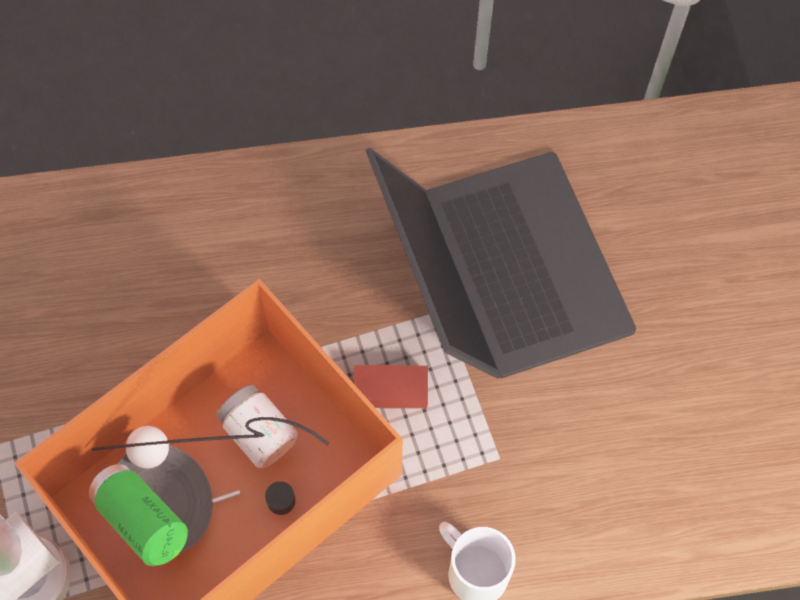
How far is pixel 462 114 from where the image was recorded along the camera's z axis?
9.239 ft

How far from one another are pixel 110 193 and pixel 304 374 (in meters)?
0.431

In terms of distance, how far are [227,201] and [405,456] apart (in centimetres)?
49.3

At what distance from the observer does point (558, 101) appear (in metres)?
2.831

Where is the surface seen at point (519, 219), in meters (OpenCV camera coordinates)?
(0.183, -0.123, 1.987)

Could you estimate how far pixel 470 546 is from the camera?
178.3cm

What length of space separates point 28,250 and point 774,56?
143.7cm

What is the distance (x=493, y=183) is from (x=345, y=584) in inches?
25.81

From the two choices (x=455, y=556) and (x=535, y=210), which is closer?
(x=455, y=556)

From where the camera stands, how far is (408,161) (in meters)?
2.042

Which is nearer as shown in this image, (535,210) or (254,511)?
(254,511)

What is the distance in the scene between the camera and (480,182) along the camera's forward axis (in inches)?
79.29

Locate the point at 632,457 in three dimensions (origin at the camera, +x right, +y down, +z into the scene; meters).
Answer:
(0.331, 0.224, 1.850)

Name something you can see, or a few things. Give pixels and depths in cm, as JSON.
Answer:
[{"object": "cap", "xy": [280, 498], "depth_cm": 178.8}, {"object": "ball", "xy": [148, 452], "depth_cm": 172.1}]

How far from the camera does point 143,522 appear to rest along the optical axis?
1615 mm

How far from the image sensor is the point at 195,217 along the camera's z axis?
2.000 meters

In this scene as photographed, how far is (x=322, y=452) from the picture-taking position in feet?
6.057
